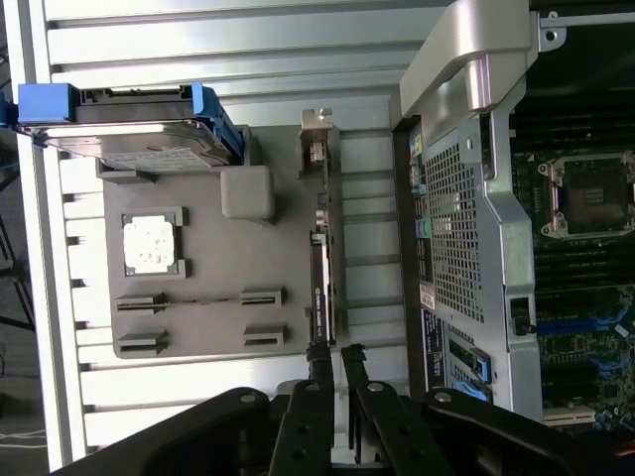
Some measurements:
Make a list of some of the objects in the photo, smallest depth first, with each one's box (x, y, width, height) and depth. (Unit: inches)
silver computer case: [391, 0, 152, 420], 8.6 in
gray plastic block: [220, 166, 55, 54], 8.7 in
gray plastic block: [95, 159, 62, 26], 12.6 in
gray plastic block: [239, 288, 45, 19], 13.4 in
gray plastic block: [115, 329, 53, 29], 13.5 in
gray plastic block: [243, 324, 44, 23], 13.5 in
gray plastic block: [115, 294, 51, 23], 13.7 in
green motherboard: [511, 110, 124, 321], 13.8 in

